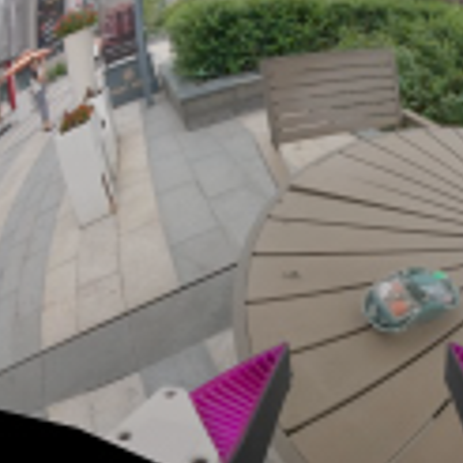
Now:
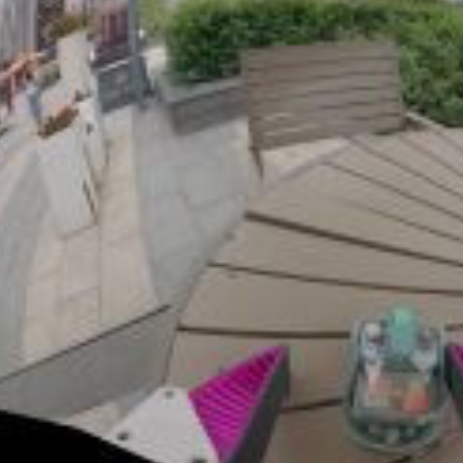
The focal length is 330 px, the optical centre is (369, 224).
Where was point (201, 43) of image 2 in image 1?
[209, 41]
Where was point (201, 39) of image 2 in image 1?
[209, 38]
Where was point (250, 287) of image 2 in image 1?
[298, 231]
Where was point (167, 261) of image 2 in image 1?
[186, 245]
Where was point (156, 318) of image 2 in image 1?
[179, 295]
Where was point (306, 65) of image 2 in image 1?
[318, 71]
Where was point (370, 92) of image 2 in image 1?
[373, 94]
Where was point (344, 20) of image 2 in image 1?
[346, 20]
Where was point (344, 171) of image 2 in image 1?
[355, 160]
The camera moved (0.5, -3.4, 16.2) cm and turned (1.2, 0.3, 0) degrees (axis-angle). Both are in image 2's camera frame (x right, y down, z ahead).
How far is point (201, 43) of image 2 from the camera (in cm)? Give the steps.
Same point in image 1: (209, 41)
Lens distortion: too large to triangulate
Depth by eye ~ 236.9 cm
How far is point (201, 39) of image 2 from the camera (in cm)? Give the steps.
Same point in image 1: (209, 38)
Lens distortion: too large to triangulate
Depth by eye ~ 234.1 cm
